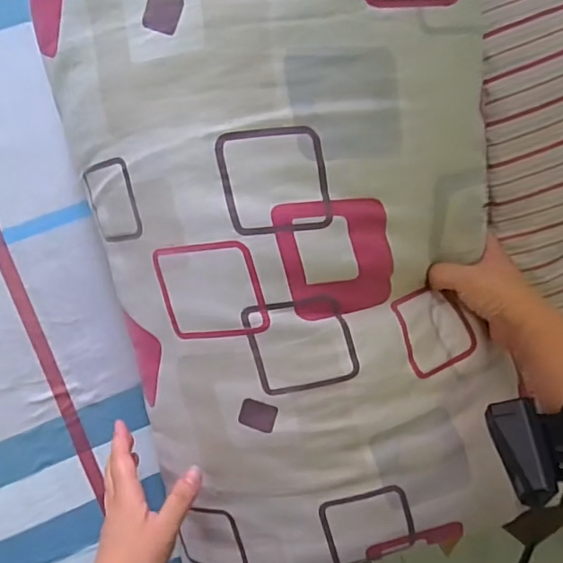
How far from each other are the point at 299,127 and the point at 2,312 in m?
0.35

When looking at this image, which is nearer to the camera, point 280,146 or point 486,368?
point 280,146

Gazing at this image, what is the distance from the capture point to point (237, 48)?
1.258 ft

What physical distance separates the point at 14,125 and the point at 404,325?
420 millimetres

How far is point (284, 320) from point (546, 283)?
29.6 cm

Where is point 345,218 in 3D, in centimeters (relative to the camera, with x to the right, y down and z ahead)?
(4.5, -4.5, 41.1)

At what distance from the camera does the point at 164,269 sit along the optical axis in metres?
0.41

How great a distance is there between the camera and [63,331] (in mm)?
530

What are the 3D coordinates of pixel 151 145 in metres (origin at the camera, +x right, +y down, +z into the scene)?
(-0.101, -0.101, 0.401)

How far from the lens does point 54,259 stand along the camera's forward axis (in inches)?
20.75

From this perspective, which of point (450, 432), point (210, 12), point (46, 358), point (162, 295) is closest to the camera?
point (210, 12)

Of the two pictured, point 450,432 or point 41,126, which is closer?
point 450,432

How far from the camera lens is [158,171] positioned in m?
0.40

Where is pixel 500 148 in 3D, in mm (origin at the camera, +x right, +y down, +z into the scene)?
(194, -117, 510)

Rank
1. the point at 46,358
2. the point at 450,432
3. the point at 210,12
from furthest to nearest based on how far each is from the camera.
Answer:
the point at 46,358 > the point at 450,432 > the point at 210,12

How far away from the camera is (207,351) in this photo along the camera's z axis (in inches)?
16.34

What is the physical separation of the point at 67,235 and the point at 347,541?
39.6 cm

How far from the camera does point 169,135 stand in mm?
396

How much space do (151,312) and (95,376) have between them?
0.528 feet

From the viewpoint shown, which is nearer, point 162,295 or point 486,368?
point 162,295

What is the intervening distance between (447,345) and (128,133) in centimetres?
32.2

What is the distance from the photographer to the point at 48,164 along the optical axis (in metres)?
0.53

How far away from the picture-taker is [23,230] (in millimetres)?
523
